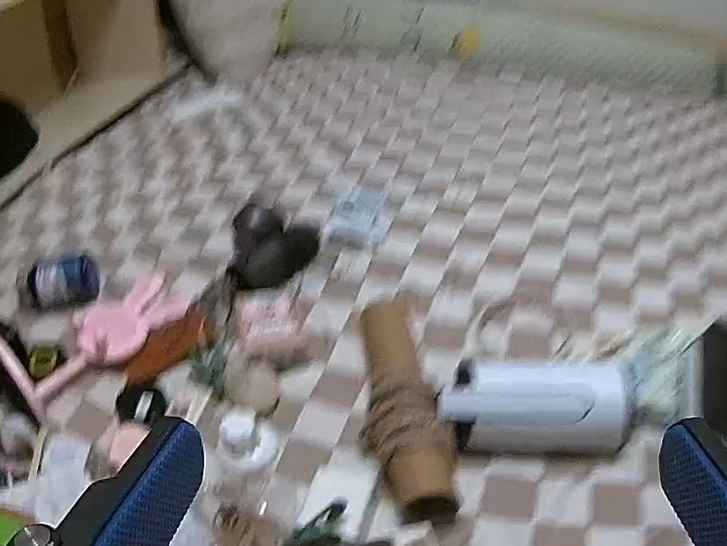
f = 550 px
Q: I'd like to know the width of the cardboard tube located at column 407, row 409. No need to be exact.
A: 6cm.
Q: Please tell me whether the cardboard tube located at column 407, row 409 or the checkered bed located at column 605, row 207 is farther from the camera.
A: The checkered bed.
